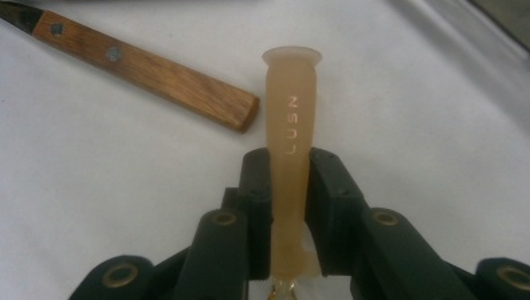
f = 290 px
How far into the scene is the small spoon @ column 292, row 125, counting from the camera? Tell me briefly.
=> The small spoon @ column 292, row 125 sits about 82 mm away.
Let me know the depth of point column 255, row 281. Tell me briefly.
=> 94 mm, roughly.
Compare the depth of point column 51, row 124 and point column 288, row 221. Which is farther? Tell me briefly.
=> Point column 51, row 124 is the farther one.
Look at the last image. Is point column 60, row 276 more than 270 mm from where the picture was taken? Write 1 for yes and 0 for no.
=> 0
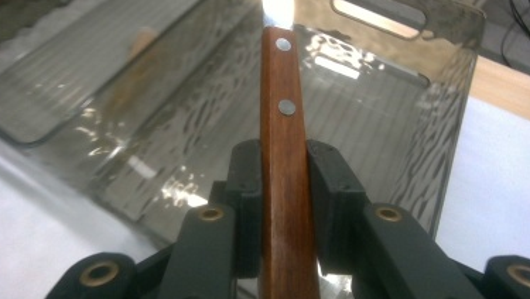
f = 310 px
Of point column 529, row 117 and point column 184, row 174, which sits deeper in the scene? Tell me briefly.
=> It would be point column 529, row 117.
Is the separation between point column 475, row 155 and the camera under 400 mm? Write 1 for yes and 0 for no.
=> 1
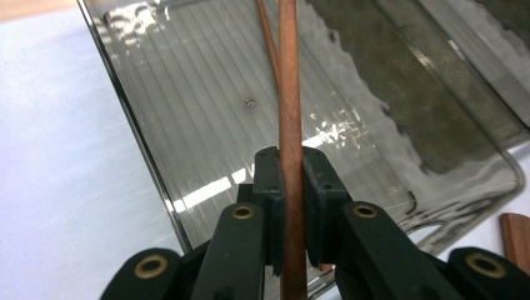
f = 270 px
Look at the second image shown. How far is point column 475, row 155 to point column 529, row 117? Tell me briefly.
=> Approximately 80 mm.
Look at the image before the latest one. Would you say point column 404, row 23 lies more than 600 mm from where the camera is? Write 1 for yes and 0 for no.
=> 0
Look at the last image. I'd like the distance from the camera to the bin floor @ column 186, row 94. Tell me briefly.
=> Looks like 206 mm.
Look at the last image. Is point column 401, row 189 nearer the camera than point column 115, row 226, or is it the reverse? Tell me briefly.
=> point column 115, row 226
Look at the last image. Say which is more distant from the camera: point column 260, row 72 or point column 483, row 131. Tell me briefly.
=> Point column 260, row 72 is farther.
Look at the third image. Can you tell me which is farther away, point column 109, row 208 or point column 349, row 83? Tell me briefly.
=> Point column 349, row 83 is more distant.
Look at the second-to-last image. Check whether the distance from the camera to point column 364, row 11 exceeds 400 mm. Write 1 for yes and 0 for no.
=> 0
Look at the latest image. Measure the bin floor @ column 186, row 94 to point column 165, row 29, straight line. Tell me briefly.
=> The distance is about 67 mm.
